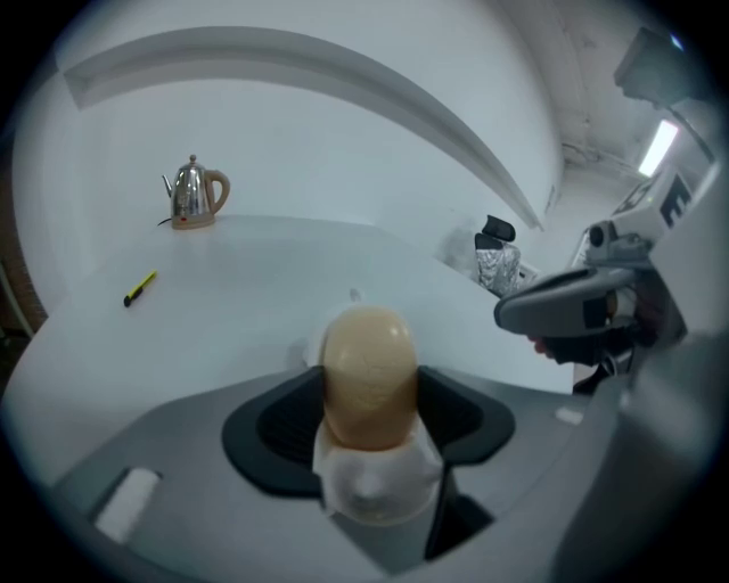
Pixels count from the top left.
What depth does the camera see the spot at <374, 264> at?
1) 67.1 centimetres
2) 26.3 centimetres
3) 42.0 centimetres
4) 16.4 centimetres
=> 3)
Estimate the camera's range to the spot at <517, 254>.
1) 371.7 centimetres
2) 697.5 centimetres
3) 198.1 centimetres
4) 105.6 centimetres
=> 4)
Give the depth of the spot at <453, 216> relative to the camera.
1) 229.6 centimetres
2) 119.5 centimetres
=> 2)
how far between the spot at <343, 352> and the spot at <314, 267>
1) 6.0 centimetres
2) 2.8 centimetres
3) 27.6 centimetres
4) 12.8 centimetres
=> 3)
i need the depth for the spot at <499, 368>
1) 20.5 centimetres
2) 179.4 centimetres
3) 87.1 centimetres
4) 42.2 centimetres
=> 1)
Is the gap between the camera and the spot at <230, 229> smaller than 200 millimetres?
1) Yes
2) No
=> 2)
